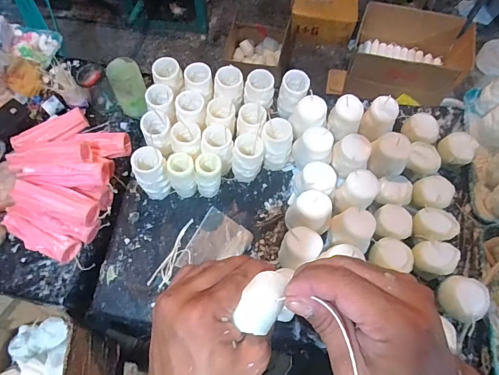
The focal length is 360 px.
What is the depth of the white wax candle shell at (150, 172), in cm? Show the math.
Edge pixels: (145, 146), (156, 199)
Physical size: about 11.1 cm
Apparent size = sqrt((156 - 145)^2 + (199 - 146)^2) = 54 px
Depth = focal length * physical size / apparent size = 360 * 11.1 / 54 = 74.0 cm
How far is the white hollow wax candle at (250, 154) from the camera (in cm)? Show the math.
Edge pixels: (252, 133), (242, 182)
Physical size: about 10.5 cm
Apparent size = sqrt((252 - 242)^2 + (182 - 133)^2) = 50 px
Depth = focal length * physical size / apparent size = 360 * 10.5 / 50 = 75.6 cm
